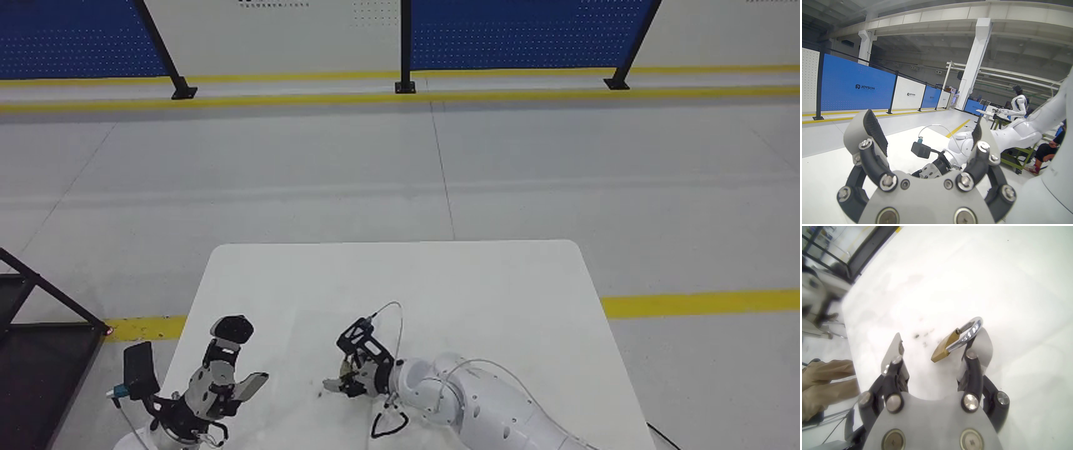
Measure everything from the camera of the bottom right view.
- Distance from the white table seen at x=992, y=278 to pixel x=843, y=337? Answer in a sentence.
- From pixel x=843, y=337 to the white table seen at x=992, y=278 it is 190.3 centimeters.
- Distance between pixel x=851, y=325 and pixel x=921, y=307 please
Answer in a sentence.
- Going straight from pixel x=851, y=325 to pixel x=921, y=307 covers 24.4 centimeters.
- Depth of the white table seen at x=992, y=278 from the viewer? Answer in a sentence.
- The estimated depth of the white table seen at x=992, y=278 from the camera is 15.7 centimeters.
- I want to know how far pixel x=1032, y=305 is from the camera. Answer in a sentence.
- The camera sees pixel x=1032, y=305 at a depth of 12.8 centimeters.
